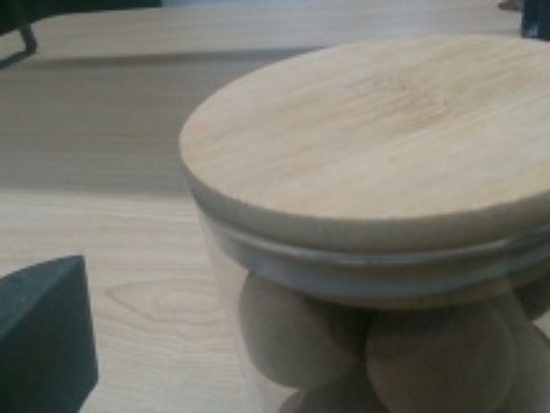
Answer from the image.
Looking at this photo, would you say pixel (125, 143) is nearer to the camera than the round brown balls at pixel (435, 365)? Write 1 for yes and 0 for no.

0

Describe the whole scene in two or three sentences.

A see-through jar of brown balls, closed with a round wooden lid, sits on a pale wood-grain surface. A dark gripper finger shows at the lower left. Some dark objects are partly visible along the top edge.

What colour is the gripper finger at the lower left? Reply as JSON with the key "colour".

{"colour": "dark grey"}

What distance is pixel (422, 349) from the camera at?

0.068 metres.

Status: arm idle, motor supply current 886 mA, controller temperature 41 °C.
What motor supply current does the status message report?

The motor supply current is 886 mA.

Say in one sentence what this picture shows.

A clear jar with a wooden lid, holding round brown balls, stands on a light wood-grain surface.

